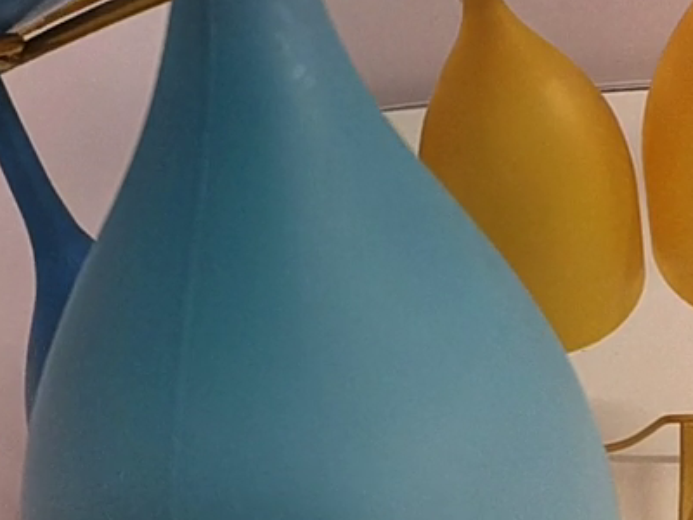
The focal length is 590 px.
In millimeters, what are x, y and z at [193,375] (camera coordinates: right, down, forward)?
(-14, 11, 52)

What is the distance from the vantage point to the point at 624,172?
6.90 inches

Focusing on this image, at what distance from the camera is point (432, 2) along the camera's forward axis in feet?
2.190

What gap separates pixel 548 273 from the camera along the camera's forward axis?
17.9 cm

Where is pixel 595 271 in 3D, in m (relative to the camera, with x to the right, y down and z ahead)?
(0.080, 0.004, 0.180)

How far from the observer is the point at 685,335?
0.367 metres

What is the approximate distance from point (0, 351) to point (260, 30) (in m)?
0.485

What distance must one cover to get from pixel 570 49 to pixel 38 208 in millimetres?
684

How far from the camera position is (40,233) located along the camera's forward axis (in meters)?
0.109

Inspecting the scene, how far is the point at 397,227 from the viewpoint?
0.187ft

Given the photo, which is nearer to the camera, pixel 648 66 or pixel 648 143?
pixel 648 143

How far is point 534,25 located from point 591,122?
21.94 inches

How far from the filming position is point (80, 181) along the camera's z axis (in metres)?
0.515

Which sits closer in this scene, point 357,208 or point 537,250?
point 357,208

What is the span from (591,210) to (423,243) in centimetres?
13.2

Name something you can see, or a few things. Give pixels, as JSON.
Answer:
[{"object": "blue wine glass", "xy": [317, 390]}]

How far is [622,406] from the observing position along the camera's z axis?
349mm
